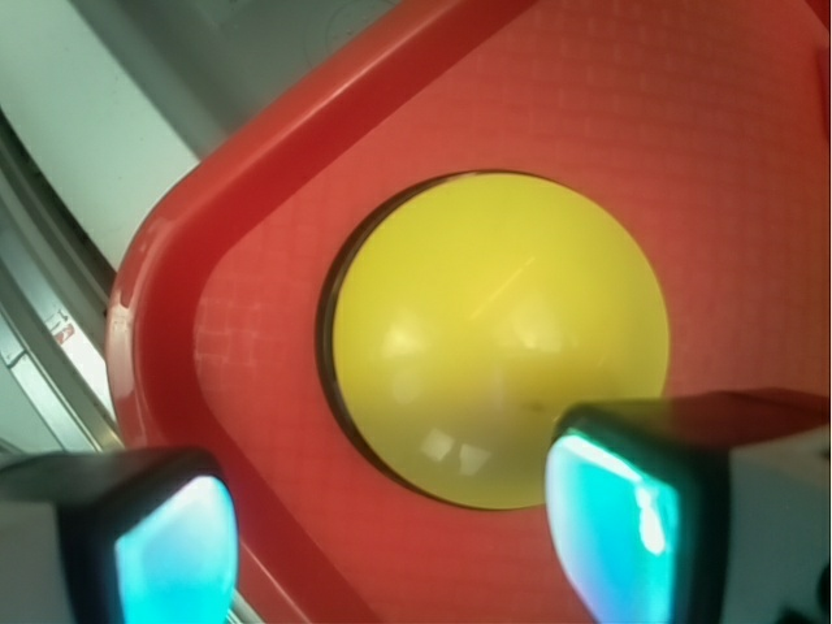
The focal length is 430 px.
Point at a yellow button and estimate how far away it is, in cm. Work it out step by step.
Pixel: (498, 302)
Edges: (368, 447), (614, 219)
Apparent size = √((614 - 368)² + (447 - 219)²) = 335 px
True size ≈ 6.7 cm
Distance = focal length · true size / apparent size = 430 · 6.7 / 335 = 8.6 cm
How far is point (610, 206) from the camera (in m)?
0.12
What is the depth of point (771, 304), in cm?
11.6
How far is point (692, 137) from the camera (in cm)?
11.8
